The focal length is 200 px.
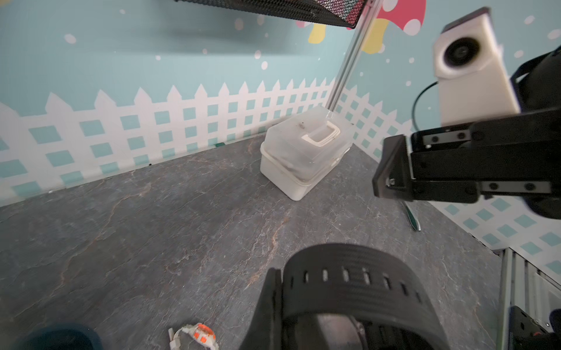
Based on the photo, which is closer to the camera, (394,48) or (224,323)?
(224,323)

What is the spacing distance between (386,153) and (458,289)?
1.484 feet

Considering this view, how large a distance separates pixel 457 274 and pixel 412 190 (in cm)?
44.3

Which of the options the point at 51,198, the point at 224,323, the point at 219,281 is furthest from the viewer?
the point at 51,198

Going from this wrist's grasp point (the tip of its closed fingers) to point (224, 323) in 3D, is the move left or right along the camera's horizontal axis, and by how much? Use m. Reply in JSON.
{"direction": "left", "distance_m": 0.088}

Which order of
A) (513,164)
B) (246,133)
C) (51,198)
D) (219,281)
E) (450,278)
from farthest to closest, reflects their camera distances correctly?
(246,133) > (450,278) > (51,198) > (219,281) > (513,164)

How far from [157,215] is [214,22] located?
0.382 metres

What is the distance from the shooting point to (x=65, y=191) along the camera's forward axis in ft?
1.204

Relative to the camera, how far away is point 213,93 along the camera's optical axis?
0.495 m

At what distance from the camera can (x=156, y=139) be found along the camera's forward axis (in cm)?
47.0

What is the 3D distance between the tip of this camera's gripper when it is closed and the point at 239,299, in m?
0.278

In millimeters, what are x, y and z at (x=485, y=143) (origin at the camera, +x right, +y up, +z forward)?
(175, 21, 169)

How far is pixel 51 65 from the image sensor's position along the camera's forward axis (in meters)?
0.295

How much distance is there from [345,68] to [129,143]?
2.517ft

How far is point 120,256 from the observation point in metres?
0.318

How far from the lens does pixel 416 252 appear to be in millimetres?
482

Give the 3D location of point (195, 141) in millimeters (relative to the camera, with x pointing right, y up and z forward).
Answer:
(-245, 74, 544)

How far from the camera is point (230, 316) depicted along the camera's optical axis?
0.301 meters

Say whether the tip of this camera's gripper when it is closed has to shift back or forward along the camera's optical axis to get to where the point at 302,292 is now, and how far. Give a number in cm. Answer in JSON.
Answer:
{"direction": "back", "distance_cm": 2.6}

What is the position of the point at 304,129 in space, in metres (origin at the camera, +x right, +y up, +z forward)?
(0.054, 0.095, 0.490)

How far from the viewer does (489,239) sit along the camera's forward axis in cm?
62.1

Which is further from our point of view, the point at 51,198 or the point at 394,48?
the point at 394,48

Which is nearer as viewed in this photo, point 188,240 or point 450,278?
point 188,240

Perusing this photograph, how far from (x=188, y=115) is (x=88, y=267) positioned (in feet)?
1.090

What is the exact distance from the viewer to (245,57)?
0.496m

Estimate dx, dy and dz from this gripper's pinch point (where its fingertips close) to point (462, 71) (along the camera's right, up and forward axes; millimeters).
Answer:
(151, 128, 70)

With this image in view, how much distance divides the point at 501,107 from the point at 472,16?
0.071 meters
